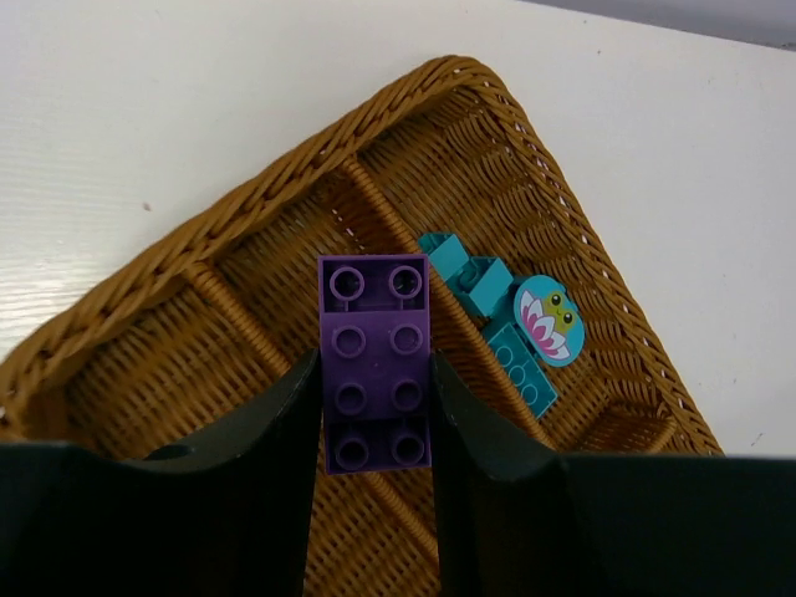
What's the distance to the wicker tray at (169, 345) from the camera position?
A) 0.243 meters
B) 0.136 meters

A

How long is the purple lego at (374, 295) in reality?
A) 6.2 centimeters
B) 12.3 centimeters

A

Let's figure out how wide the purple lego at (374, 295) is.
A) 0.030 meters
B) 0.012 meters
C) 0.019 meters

A

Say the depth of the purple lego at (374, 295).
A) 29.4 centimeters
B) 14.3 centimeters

B

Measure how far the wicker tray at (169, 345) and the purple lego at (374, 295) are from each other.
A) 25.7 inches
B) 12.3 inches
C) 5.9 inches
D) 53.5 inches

C

